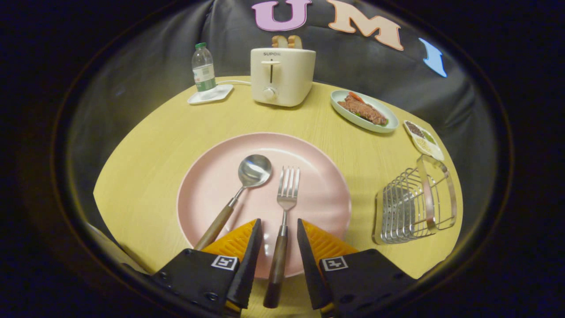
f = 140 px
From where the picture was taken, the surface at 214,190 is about 173 mm away.
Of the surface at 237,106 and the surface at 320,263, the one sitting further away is the surface at 237,106.
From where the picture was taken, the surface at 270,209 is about 167 mm away.
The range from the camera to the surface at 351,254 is 66 mm.
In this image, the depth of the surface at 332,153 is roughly 238 mm.
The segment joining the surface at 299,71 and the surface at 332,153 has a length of 200 mm.
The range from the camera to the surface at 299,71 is 232 mm.
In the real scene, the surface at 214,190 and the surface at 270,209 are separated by 80 mm, point to point.
